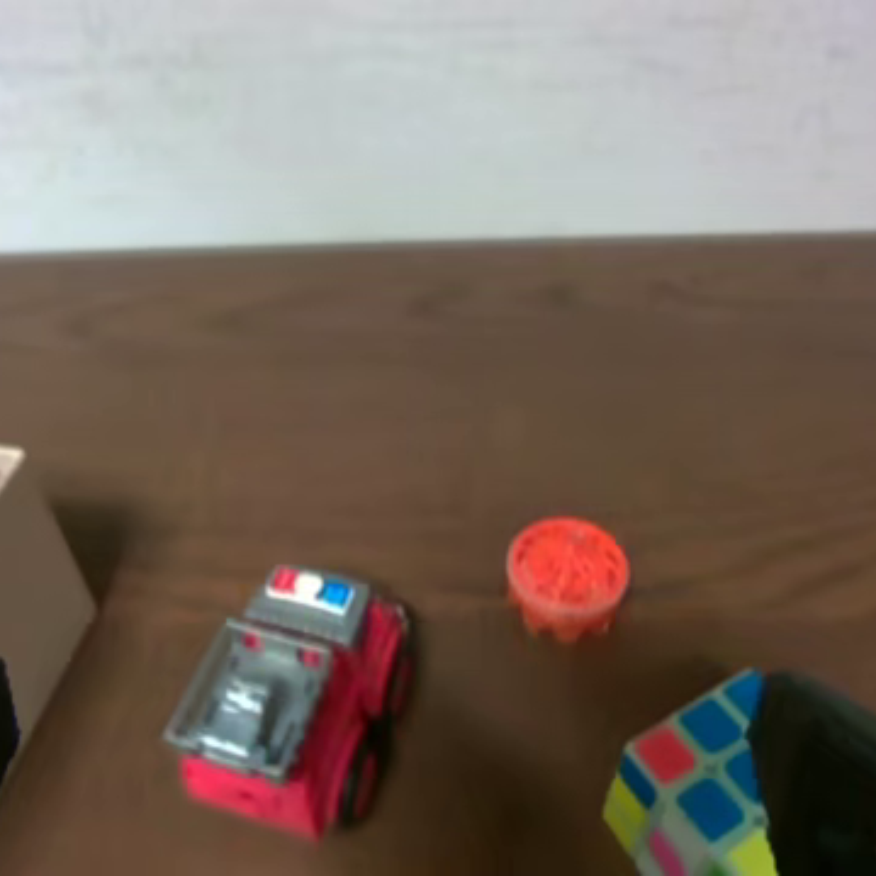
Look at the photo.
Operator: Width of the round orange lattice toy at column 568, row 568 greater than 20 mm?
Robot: yep
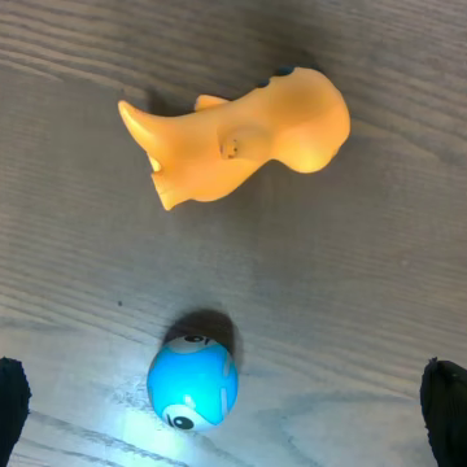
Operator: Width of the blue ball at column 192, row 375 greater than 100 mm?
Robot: nope
